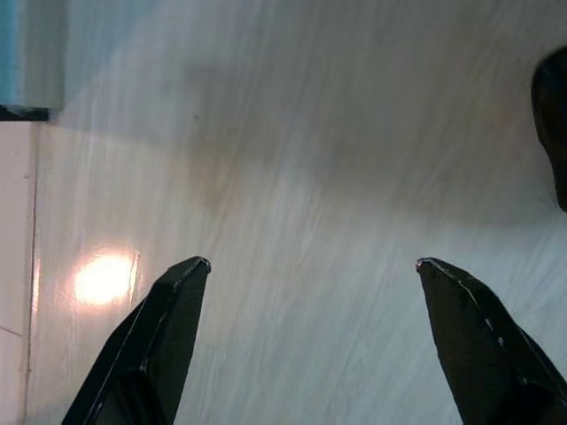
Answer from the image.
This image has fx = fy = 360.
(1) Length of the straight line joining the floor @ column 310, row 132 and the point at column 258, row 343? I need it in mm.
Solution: around 248 mm
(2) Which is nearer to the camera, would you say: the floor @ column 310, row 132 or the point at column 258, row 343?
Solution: the floor @ column 310, row 132
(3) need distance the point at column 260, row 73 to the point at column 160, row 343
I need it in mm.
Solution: around 311 mm
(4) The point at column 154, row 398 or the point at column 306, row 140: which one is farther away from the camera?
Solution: the point at column 306, row 140
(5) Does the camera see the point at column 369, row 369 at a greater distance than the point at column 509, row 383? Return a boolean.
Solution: true
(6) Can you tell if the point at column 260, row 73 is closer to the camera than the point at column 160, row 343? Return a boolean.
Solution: false
